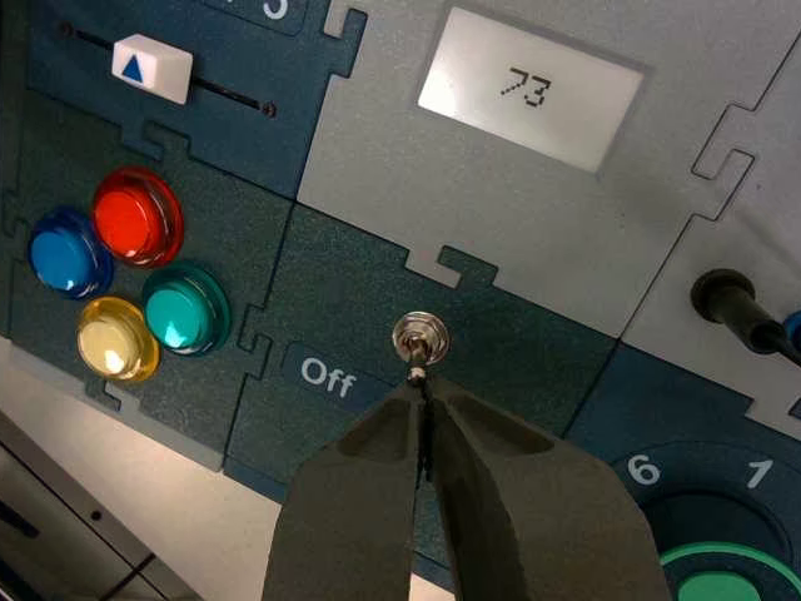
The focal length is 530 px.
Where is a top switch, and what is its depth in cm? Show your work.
Position in the image: (421, 342)
Edge pixels: (408, 313), (433, 363)
Span in the image = √((433 - 408)² + (363 - 313)²) = 56 px
Actual span ≈ 1.7 cm
Depth = focal length · actual span / span in the image = 530 · 1.7 / 56 = 16.1 cm
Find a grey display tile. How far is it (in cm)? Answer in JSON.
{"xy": [530, 88], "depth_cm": 13.1}
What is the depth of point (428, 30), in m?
0.134
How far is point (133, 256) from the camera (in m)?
0.170
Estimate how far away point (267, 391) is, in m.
0.182
